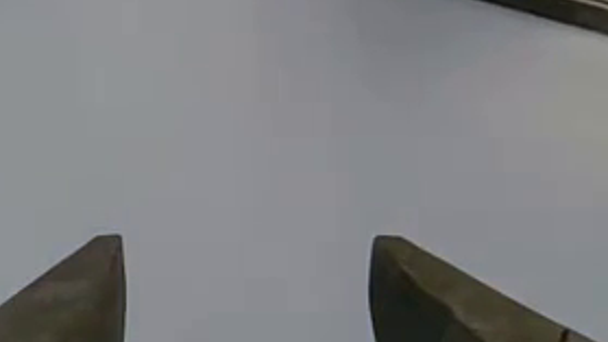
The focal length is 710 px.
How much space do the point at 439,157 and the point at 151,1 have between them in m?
0.198

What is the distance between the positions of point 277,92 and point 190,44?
0.061 metres

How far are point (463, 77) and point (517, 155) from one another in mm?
69

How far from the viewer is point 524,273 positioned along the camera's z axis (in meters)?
0.367

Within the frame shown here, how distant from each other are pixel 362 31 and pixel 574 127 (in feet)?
0.468

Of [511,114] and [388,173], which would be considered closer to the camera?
[388,173]

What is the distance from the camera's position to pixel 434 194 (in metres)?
0.388

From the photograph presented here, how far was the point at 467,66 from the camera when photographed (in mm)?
482

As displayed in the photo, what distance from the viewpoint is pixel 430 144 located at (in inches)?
16.38

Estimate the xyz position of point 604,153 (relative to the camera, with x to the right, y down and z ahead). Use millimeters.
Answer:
(177, -11, 457)

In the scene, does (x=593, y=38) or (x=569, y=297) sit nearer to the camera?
(x=569, y=297)

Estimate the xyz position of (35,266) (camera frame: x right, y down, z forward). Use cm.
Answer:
(-11.2, 4.0, 28.2)

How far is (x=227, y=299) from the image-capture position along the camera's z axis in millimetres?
302

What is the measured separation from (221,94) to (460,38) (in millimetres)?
194

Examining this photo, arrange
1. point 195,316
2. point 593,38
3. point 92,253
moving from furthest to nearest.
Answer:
point 593,38 > point 195,316 > point 92,253

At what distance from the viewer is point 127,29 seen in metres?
0.409

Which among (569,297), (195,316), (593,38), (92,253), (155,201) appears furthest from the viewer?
(593,38)

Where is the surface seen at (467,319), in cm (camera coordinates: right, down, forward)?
(1.7, 1.6, 8.1)

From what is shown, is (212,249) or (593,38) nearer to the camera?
(212,249)

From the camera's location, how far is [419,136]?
1.370ft

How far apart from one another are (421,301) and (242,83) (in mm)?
326

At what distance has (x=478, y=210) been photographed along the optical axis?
1.280 feet

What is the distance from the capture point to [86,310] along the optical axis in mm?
77
